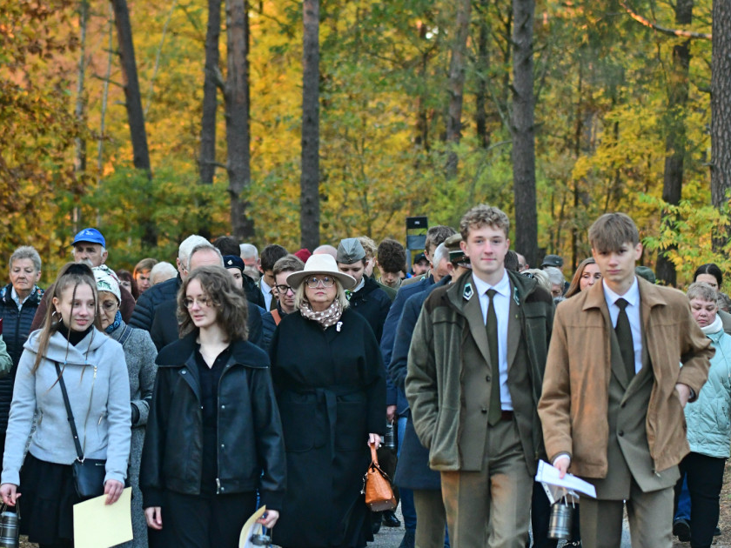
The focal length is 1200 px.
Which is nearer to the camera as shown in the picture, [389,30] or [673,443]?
[673,443]

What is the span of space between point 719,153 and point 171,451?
1403cm

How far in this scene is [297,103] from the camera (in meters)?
35.5

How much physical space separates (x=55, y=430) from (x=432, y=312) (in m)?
2.10

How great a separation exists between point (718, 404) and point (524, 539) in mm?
2541

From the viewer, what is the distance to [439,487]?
23.2 feet

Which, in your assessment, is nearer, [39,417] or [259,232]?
[39,417]

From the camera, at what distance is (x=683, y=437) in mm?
6149

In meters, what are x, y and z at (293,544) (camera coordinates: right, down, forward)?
(-0.42, 1.60, 7.10)

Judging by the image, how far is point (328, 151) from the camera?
1061 inches

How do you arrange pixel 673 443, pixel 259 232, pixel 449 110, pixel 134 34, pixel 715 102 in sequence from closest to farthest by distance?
1. pixel 673 443
2. pixel 715 102
3. pixel 259 232
4. pixel 449 110
5. pixel 134 34

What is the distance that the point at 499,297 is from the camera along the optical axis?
21.0 feet

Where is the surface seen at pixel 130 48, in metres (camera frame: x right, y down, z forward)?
(-6.18, -5.96, 31.57)

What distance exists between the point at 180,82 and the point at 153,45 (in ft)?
7.83

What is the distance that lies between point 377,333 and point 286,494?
8.00ft

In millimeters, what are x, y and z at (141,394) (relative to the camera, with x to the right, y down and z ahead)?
(-1274, 686, 6811)

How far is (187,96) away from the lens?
42.6 metres

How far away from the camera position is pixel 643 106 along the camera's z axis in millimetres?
30180

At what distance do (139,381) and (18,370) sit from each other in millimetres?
704

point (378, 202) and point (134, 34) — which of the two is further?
point (134, 34)

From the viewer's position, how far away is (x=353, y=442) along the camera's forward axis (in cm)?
719

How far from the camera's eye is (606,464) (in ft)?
19.6

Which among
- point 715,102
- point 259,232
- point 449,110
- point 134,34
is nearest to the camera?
point 715,102
